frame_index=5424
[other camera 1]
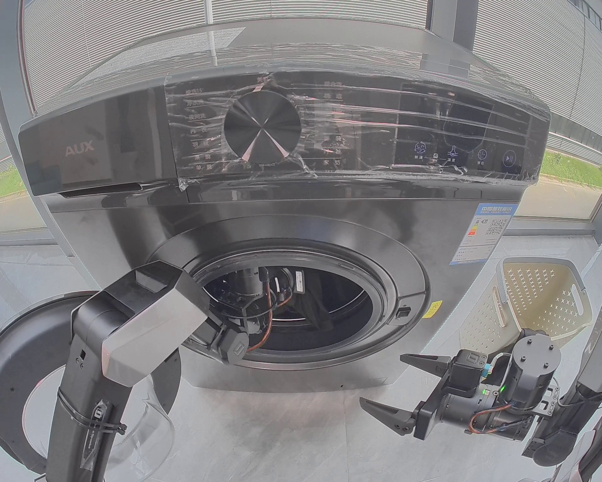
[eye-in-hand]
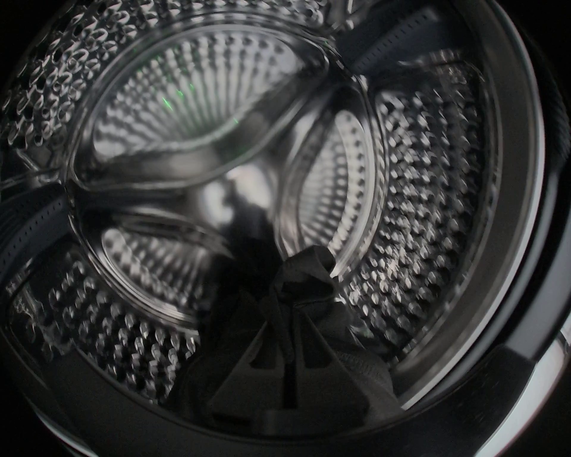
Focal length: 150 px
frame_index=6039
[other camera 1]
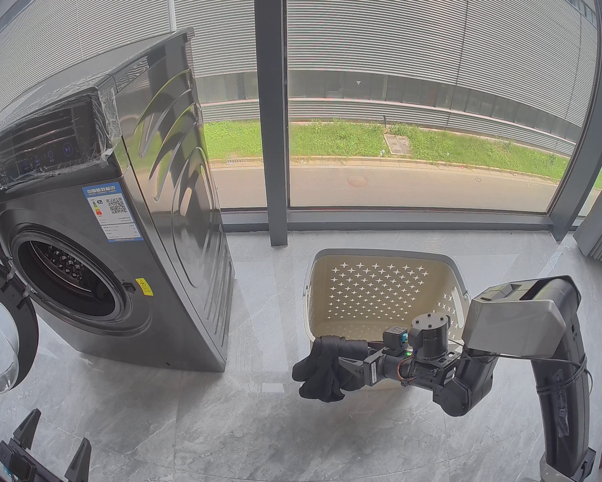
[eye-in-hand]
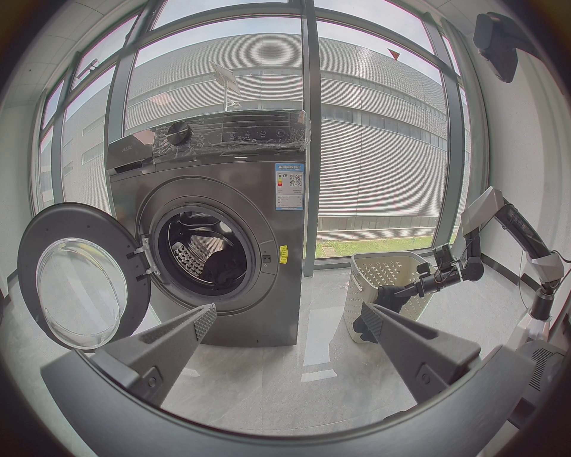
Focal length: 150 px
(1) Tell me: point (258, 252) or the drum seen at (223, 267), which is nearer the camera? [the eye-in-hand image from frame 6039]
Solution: Point (258, 252)
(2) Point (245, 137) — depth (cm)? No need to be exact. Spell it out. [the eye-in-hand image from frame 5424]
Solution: Fourteen centimetres
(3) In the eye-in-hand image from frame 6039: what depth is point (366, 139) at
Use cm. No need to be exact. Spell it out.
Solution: Eighty-eight centimetres
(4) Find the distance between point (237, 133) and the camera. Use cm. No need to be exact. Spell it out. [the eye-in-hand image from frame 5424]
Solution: Fourteen centimetres
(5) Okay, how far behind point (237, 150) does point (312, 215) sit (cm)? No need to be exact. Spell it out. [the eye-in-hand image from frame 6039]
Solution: Sixty-two centimetres
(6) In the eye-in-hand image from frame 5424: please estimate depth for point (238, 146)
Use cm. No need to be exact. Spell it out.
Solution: Fourteen centimetres
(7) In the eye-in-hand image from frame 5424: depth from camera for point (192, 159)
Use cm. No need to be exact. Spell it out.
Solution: Thirteen centimetres
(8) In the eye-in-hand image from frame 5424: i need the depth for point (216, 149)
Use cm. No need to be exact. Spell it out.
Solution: Fourteen centimetres
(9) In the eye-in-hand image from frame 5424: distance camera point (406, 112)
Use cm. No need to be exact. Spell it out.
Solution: Fourteen centimetres
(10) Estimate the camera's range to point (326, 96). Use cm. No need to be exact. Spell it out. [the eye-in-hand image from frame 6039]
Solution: Seventy-six centimetres
